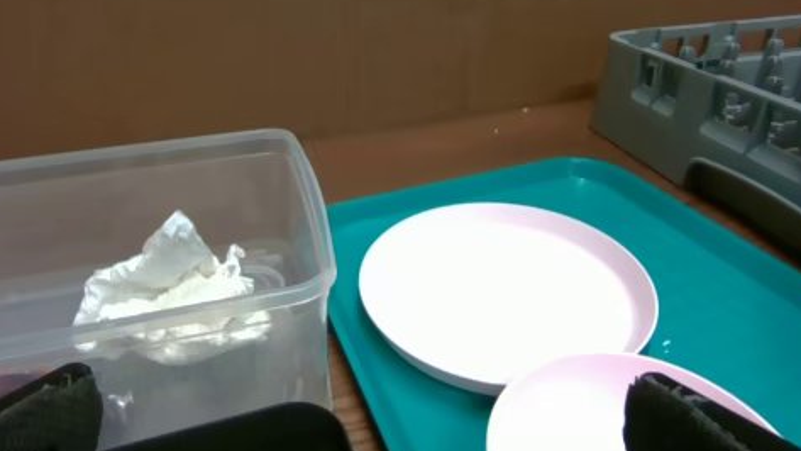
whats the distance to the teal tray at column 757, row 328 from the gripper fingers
Around 0.343 m

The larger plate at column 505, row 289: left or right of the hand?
Right

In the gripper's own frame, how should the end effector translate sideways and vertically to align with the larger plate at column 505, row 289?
0.094 m right and 0.145 m down

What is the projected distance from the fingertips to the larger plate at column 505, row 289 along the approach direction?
Around 0.237 m

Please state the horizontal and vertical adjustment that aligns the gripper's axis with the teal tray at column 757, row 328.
0.241 m right and 0.146 m down

